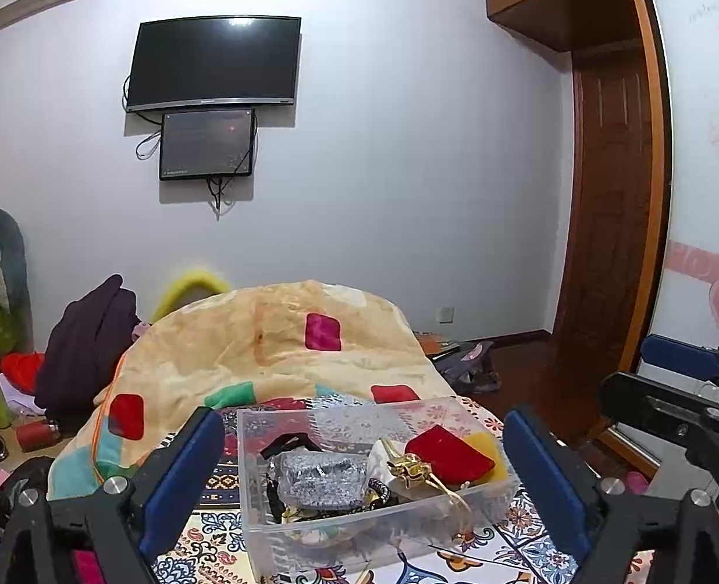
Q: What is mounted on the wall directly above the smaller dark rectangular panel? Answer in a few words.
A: A flat-screen TV
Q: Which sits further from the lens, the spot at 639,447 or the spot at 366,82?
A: the spot at 366,82
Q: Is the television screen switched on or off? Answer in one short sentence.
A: The television screen is off.
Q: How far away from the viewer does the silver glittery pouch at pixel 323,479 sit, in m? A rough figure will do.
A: 0.26 meters
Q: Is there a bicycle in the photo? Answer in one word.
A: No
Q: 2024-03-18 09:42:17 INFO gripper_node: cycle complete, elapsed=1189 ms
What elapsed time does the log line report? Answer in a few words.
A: 1189 ms
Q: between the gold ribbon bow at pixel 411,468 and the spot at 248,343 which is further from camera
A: the spot at 248,343
